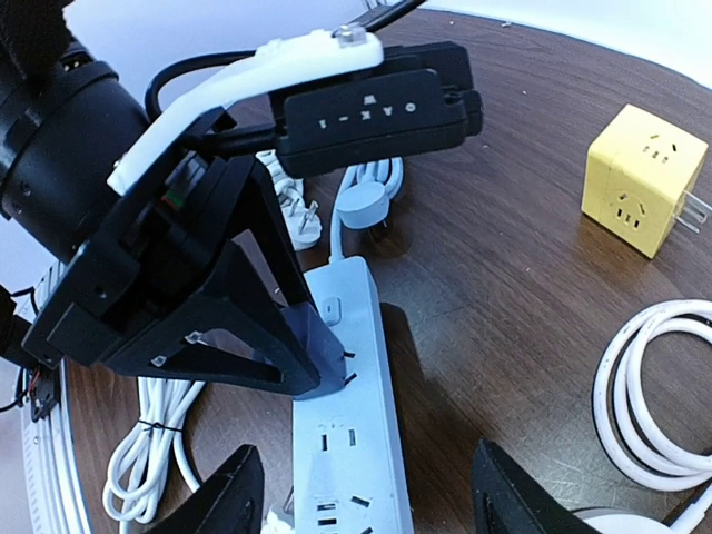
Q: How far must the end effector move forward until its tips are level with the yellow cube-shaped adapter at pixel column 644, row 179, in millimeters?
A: 97 mm.
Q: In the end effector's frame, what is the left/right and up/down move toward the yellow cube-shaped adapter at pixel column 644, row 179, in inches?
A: 5.7 in to the right, 2.6 in up.
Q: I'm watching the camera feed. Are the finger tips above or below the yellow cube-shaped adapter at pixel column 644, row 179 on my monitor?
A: Below.
